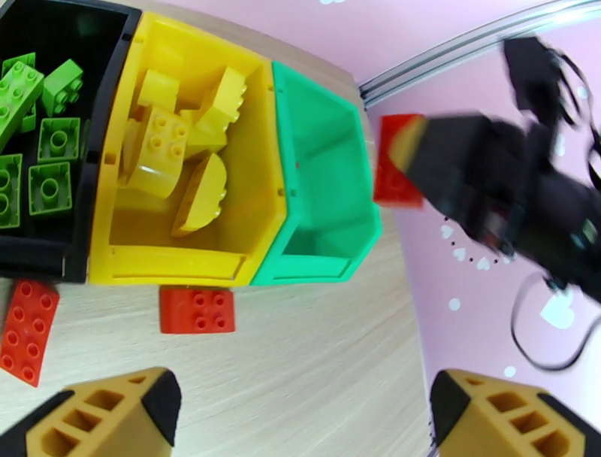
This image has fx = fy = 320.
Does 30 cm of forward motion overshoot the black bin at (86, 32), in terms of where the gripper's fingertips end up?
Yep
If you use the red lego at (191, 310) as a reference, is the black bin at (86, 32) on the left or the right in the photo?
Left
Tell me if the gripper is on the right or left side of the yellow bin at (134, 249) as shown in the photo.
Right
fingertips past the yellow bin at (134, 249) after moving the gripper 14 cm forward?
Yep
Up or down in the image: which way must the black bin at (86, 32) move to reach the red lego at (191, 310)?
Down
